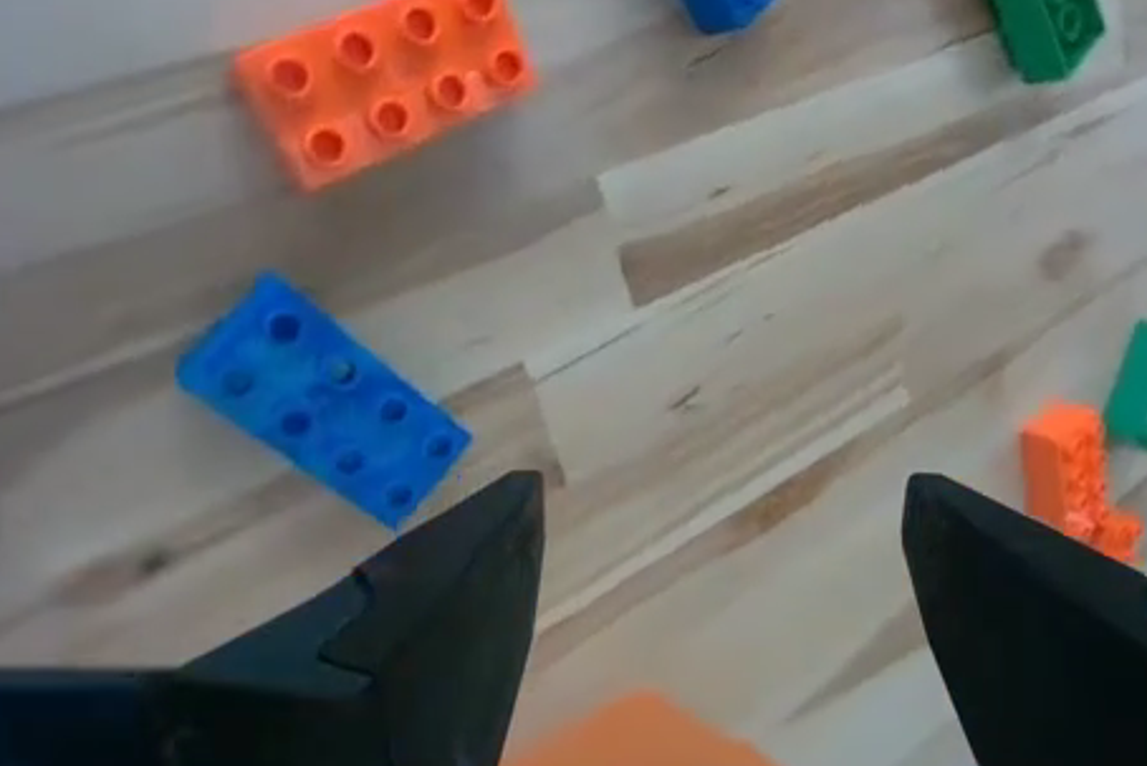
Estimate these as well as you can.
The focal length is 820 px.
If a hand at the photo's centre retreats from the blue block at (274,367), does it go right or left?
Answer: right
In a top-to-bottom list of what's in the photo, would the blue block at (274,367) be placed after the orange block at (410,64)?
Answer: yes
